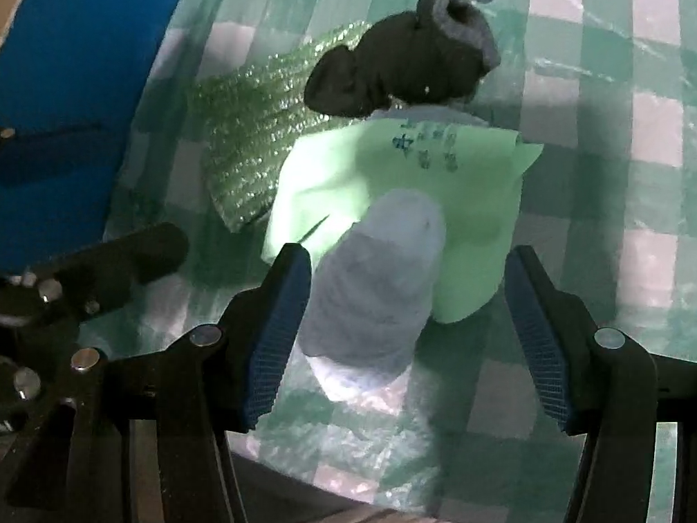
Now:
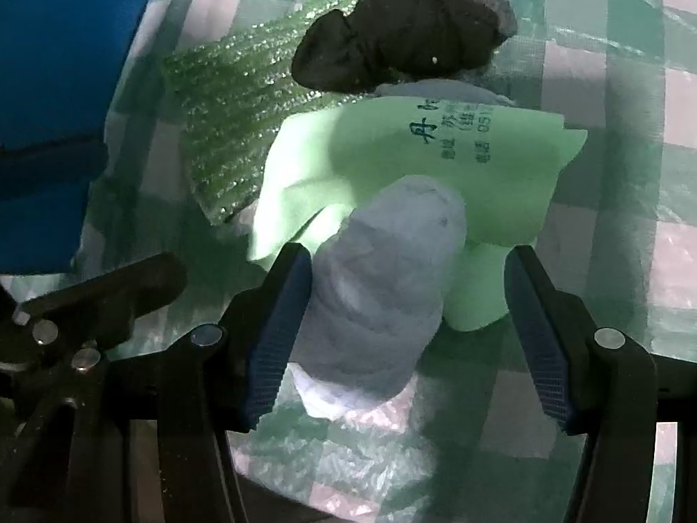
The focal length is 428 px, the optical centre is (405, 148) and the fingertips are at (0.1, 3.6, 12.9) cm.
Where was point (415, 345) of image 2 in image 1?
[410, 337]
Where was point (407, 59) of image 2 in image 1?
[404, 88]
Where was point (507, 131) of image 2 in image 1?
[472, 145]
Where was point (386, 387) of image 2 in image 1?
[388, 373]
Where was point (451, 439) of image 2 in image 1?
[442, 422]
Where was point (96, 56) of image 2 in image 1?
[121, 78]
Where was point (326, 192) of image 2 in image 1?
[328, 201]
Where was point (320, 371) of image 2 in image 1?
[335, 359]
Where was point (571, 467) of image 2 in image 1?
[555, 453]
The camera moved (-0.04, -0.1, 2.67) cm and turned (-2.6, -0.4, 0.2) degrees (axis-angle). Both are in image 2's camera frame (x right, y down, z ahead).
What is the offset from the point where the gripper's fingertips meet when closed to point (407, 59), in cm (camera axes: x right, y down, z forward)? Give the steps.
In image 1: (404, 88)
Lens distortion: too large to triangulate
Depth by eye ≈ 15.0 cm
Right of the camera = (x - centre x) · depth / focal length = (407 - 405) · 15.0 / 428 = 0.1 cm
Down from the camera = (y - centre y) · depth / focal length = (59 - 148) · 15.0 / 428 = -3.1 cm
Offset = (right, down, depth) - fingertips = (0.1, -3.1, 15.0) - (0.1, 3.6, 12.9) = (0.0, -6.7, 2.1) cm
Would closing now pinch that exact spot? no
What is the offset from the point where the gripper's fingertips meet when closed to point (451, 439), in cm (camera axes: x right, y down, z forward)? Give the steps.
In image 1: (442, 422)
Lens distortion: too large to triangulate
Depth by eye ≈ 13.8 cm
Right of the camera ≈ 1.8 cm
Down from the camera ≈ 11.4 cm
Offset = (right, down, depth) - fingertips = (1.8, 11.4, 13.8) - (0.1, 3.6, 12.9) = (1.7, 7.8, 0.9) cm
Would closing now pinch that exact spot? no
